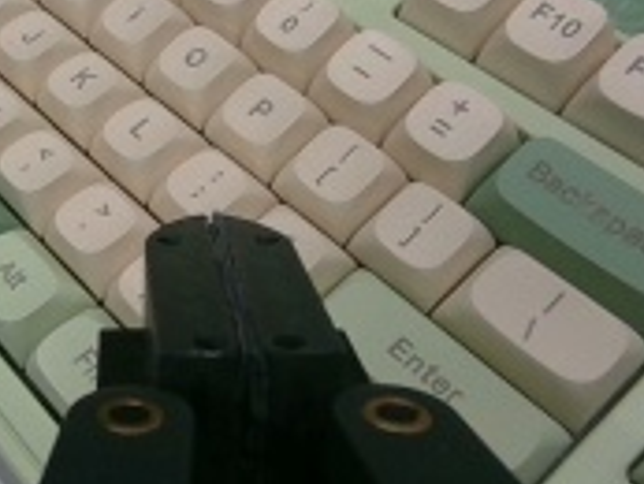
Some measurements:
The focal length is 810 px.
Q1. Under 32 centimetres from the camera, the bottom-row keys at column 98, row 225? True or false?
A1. True

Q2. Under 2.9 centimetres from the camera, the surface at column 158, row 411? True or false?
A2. False

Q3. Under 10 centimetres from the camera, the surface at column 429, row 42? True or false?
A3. False

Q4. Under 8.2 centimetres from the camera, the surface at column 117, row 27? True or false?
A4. False

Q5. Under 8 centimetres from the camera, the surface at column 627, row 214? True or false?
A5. False

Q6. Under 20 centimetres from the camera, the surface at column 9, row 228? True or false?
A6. True

